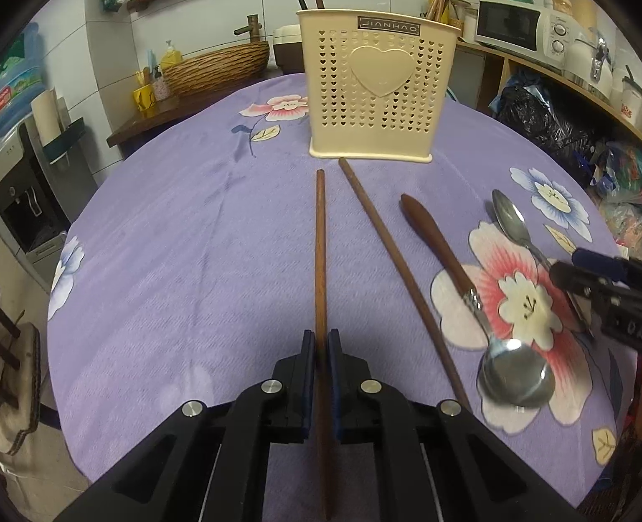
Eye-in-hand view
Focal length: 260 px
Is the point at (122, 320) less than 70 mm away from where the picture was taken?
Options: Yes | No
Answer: No
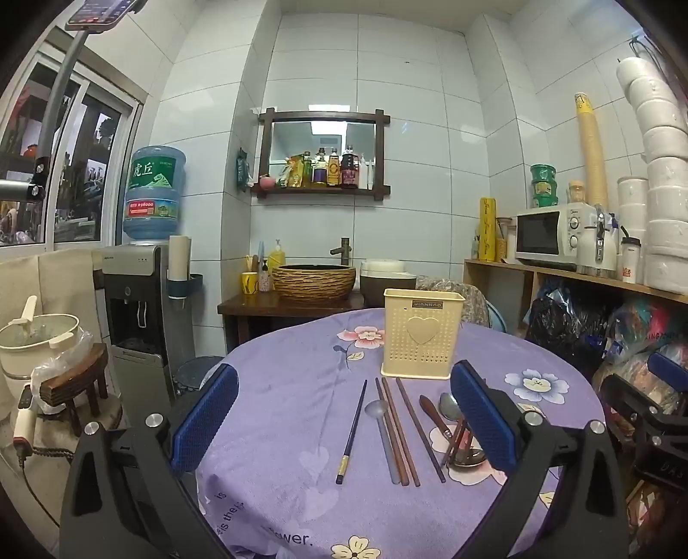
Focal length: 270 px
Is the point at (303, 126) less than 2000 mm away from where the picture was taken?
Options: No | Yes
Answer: Yes
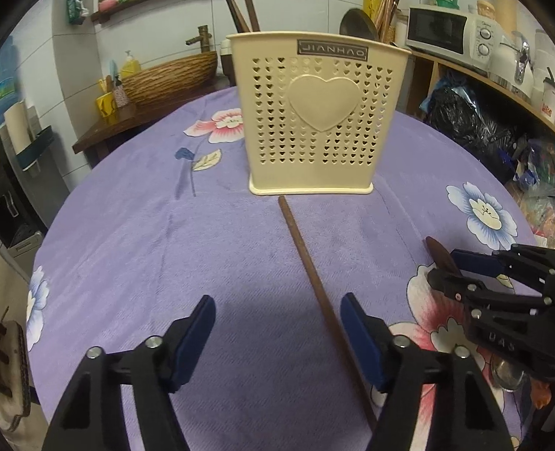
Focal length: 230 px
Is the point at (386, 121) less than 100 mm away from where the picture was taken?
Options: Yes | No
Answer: No
